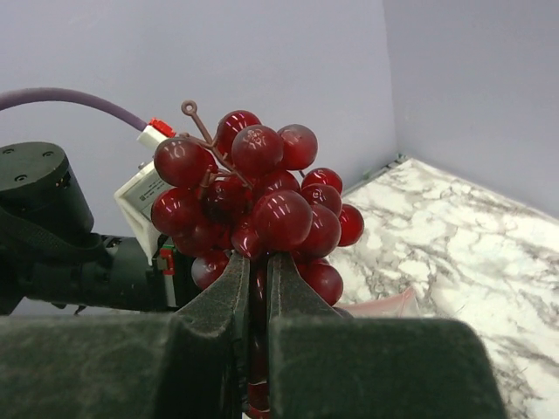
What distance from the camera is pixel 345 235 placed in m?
0.149

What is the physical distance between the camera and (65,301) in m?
0.252

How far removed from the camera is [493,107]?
2.028 ft

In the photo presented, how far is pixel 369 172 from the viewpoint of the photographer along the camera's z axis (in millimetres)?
900

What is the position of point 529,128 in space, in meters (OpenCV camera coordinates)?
(0.425, -0.143, 0.580)

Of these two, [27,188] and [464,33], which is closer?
[27,188]

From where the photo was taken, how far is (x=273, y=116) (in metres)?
0.710

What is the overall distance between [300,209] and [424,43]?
0.709 meters

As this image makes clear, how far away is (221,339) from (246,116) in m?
0.106

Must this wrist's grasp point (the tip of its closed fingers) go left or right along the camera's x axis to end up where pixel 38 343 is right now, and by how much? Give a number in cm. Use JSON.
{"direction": "left", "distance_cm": 1.7}

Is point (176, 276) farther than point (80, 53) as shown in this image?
No

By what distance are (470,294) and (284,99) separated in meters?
0.498

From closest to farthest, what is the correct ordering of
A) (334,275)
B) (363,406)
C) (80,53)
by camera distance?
(363,406) → (334,275) → (80,53)

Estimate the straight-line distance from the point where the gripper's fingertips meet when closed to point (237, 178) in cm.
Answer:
3.7

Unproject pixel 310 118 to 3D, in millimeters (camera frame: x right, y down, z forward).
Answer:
(62, -206, 754)

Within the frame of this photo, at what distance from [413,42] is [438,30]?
65 mm

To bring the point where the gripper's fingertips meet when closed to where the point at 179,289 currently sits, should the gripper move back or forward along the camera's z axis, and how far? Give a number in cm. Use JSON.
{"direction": "forward", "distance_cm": 8.4}

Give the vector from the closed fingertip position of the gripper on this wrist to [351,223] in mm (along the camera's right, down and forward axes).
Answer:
(36, -15, 0)

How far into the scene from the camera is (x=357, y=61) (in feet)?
2.445

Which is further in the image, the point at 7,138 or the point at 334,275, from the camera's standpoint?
the point at 7,138

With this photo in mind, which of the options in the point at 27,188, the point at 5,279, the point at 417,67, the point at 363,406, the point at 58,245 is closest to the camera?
the point at 363,406

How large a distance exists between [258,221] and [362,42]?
0.736 m

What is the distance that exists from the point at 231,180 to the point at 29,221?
15.2 centimetres

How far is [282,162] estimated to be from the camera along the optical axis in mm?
137

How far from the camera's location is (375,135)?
2.843 ft

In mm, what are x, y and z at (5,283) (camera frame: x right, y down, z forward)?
(-201, 52, 245)

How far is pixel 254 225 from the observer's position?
120 mm
